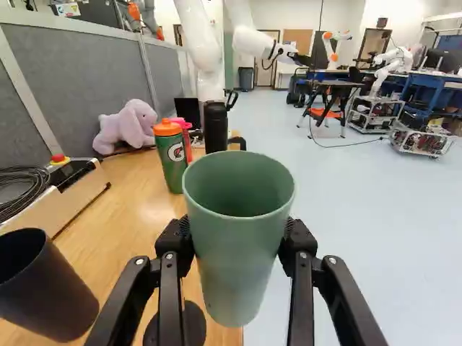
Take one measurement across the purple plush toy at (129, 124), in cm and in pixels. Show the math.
True size ~ 24.0 cm
Edge pixels: (99, 131), (156, 119)
Apparent size = sqrt((156 - 99)**2 + (131 - 119)**2) = 58 px
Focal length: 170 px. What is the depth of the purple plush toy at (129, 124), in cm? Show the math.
Depth = focal length * true size / apparent size = 170 * 24.0 / 58 = 70.3 cm
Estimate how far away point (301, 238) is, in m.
0.131
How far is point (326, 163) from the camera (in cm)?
214.8
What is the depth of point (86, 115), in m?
0.706
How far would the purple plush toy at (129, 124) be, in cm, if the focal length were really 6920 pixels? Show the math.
Depth = focal length * true size / apparent size = 6920 * 24.0 / 58 = 2863.4 cm
